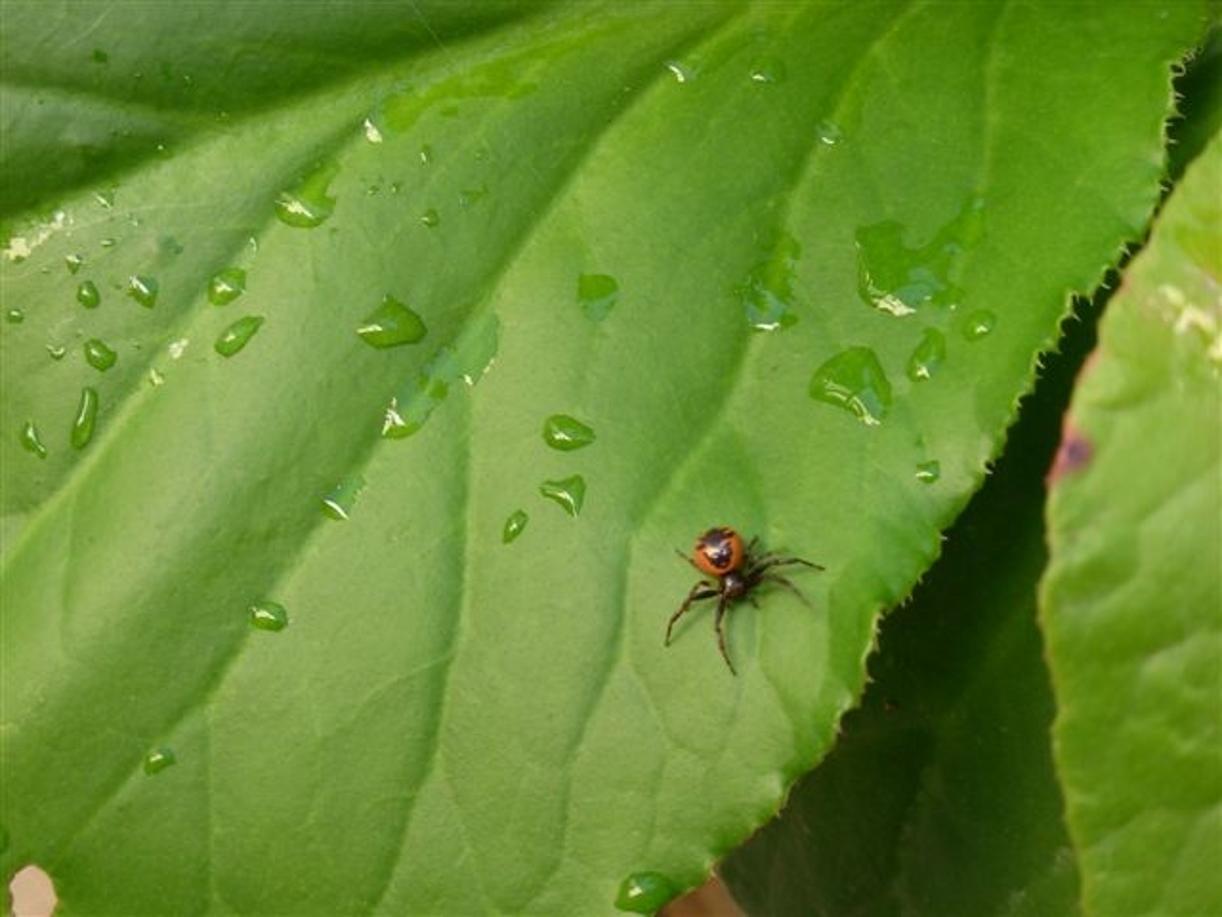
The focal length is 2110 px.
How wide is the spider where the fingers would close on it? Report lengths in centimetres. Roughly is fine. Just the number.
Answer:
1
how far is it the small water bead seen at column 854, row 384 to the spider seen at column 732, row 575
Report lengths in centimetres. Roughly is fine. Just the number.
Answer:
2
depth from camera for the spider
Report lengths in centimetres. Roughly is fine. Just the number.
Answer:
16
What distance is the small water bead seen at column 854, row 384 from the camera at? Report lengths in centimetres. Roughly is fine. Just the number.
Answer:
17
